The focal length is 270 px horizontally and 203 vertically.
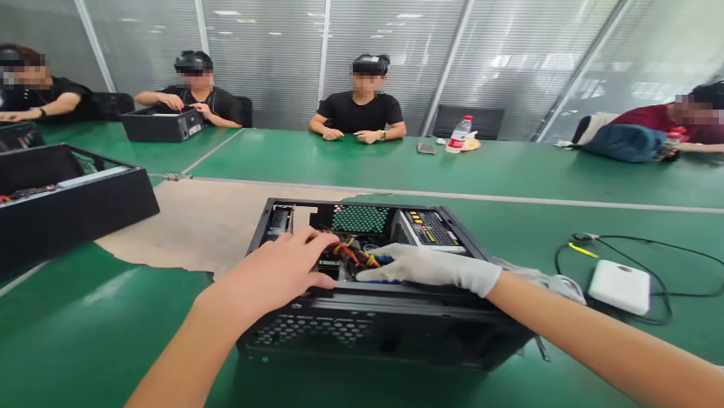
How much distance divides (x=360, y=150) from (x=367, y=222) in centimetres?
90.1

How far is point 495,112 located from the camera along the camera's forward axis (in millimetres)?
2326

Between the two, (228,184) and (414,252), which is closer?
(414,252)

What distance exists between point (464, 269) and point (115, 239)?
2.333 ft

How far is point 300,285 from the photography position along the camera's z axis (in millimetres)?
287

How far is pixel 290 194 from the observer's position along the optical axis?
0.832m

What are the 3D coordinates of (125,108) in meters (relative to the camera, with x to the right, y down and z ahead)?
(-2.376, -1.261, 2.197)

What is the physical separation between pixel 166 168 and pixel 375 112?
1.185m

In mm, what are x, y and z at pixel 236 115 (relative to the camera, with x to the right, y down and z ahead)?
(-802, -756, 1565)

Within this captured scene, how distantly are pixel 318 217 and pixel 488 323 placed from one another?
33.9cm

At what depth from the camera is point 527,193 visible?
4.023ft

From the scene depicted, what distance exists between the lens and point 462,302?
1.274ft

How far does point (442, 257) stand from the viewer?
15.10 inches

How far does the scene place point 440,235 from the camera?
51.0 cm

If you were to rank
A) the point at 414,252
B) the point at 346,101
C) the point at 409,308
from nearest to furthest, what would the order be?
the point at 409,308 < the point at 414,252 < the point at 346,101

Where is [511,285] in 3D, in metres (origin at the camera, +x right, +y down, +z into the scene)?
(0.151, 0.110, 0.346)

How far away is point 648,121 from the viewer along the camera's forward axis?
2062 mm

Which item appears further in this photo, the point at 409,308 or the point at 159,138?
the point at 159,138

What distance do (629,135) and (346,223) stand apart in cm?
169.5

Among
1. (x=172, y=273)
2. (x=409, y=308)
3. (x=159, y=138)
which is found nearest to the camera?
(x=409, y=308)

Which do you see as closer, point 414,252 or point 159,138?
point 414,252

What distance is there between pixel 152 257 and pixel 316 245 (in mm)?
446

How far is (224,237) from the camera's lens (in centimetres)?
61.4
